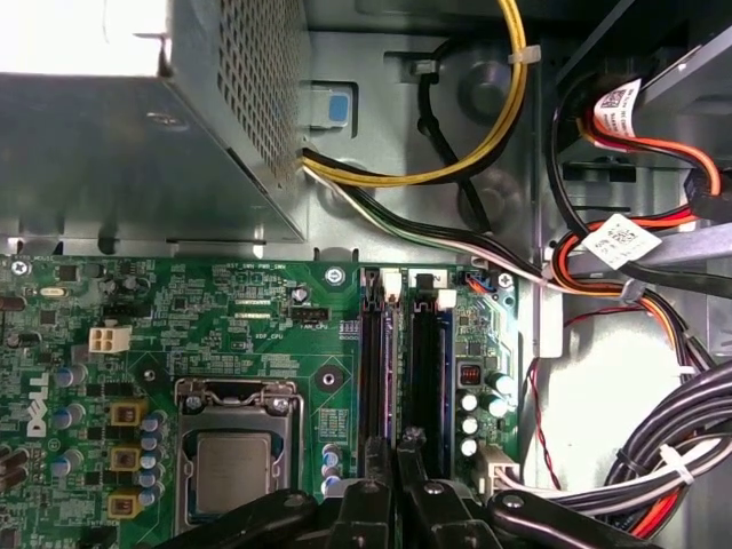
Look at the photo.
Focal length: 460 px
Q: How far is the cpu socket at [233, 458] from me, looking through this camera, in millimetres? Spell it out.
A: one hundred eighty-three millimetres
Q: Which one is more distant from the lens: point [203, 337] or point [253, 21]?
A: point [203, 337]
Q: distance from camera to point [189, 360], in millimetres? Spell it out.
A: one hundred ninety millimetres
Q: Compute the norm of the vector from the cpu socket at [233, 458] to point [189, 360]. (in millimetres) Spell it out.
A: forty-four millimetres
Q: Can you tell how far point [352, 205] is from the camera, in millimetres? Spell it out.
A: one hundred eighty-seven millimetres
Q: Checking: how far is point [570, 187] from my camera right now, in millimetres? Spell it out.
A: two hundred three millimetres
